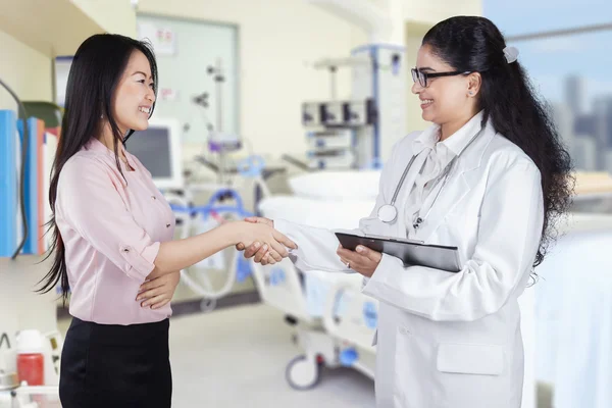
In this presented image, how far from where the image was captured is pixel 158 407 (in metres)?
1.36

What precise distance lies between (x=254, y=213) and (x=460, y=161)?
3921 millimetres

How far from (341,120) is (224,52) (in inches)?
51.6

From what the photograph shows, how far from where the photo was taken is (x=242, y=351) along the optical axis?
13.4 feet

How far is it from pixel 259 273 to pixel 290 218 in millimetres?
515

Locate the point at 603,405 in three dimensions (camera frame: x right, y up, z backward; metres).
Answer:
(1.00, -0.68, -2.23)

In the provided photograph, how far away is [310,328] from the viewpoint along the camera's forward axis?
3.51 meters

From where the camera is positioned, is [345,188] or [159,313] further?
[345,188]

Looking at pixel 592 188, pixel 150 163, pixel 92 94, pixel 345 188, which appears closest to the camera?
pixel 92 94

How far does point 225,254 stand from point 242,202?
517mm

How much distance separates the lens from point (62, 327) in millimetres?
2133

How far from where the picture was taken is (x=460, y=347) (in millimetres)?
1334

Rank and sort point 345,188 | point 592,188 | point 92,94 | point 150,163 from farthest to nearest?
1. point 150,163
2. point 345,188
3. point 592,188
4. point 92,94

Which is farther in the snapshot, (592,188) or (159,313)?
(592,188)

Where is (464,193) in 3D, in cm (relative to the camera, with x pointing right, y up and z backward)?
(32, 2, -133)

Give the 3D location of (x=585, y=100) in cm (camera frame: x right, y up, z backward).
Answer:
(234, 87, -554)

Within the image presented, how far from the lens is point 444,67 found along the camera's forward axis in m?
1.38

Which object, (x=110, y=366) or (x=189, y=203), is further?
(x=189, y=203)

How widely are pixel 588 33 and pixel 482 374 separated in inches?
170

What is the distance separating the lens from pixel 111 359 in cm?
128

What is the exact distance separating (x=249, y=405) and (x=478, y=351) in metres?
2.06

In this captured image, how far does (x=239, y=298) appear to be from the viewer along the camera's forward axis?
5445 millimetres

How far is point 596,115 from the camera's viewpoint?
5520 mm
